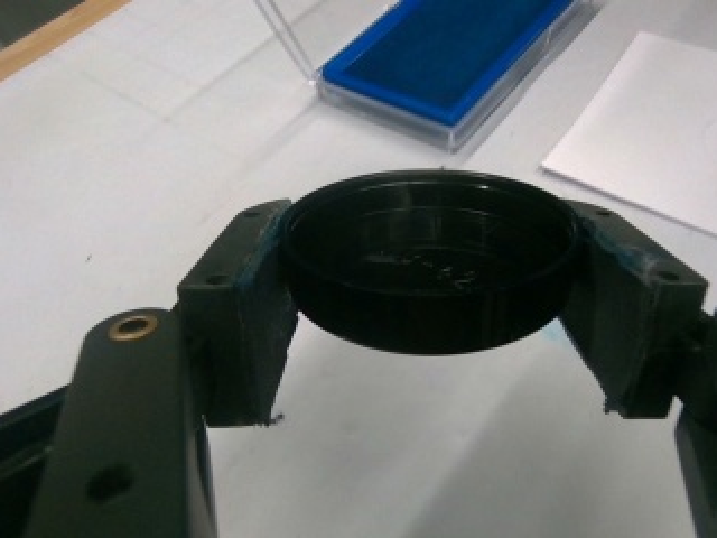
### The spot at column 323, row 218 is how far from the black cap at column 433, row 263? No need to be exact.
Looks like 23 mm.

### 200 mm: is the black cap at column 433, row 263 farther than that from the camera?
no

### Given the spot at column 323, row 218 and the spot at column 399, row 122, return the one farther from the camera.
I'd go with the spot at column 399, row 122.

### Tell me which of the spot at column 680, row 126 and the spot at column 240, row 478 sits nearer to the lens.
The spot at column 240, row 478.

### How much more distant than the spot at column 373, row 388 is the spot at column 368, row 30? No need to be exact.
94 mm.

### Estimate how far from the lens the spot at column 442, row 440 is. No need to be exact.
Estimated at 152 mm.

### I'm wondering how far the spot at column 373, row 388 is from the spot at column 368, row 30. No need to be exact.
Roughly 194 mm.

